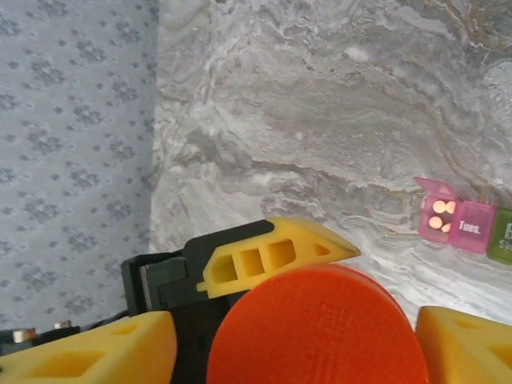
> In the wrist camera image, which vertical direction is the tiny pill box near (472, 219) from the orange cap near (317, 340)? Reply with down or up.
up
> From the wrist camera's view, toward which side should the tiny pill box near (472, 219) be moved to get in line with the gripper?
left
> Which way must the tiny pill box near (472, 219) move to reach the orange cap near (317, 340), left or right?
left
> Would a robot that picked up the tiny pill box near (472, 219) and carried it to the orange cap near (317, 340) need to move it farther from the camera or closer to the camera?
closer
